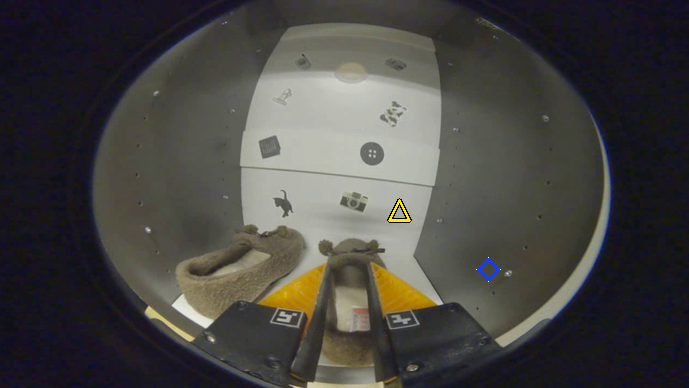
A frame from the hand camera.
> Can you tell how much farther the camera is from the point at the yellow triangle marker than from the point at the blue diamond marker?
Something like 17.1 cm.
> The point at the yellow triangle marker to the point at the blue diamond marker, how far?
Around 18.5 cm.
